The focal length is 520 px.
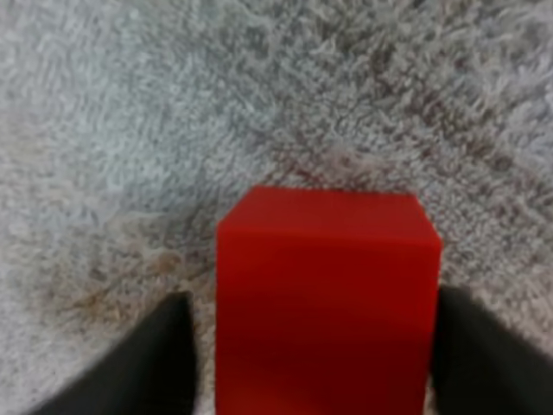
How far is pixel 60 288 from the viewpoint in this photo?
149mm

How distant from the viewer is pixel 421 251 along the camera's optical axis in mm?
96

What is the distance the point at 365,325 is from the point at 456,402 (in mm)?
24

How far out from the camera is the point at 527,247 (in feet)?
0.446

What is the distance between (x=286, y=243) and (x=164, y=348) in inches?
1.23

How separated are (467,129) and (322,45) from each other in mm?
41

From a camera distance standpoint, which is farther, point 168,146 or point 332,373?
point 168,146

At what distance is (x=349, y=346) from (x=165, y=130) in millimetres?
70

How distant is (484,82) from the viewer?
0.414 ft

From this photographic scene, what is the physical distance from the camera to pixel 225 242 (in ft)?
0.327

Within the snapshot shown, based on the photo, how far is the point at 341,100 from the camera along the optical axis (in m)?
0.130

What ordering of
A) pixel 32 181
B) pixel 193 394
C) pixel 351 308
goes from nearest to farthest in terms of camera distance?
1. pixel 351 308
2. pixel 193 394
3. pixel 32 181

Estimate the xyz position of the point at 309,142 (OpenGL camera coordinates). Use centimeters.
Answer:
(0.7, 1.9, -13.3)

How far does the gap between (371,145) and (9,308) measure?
111 millimetres

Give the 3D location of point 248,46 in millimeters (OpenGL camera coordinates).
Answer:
(-8, 41, -128)

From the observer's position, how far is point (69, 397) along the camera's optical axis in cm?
8.1

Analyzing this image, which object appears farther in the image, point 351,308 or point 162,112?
point 162,112

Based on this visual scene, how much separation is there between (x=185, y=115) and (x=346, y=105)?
0.040 m

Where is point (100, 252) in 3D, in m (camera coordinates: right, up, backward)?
(-0.050, -0.010, -0.144)

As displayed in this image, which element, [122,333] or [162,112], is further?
[122,333]

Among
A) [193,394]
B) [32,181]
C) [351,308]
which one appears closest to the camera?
[351,308]

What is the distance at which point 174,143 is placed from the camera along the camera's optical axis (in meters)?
0.134

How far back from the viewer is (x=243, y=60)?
0.424 ft
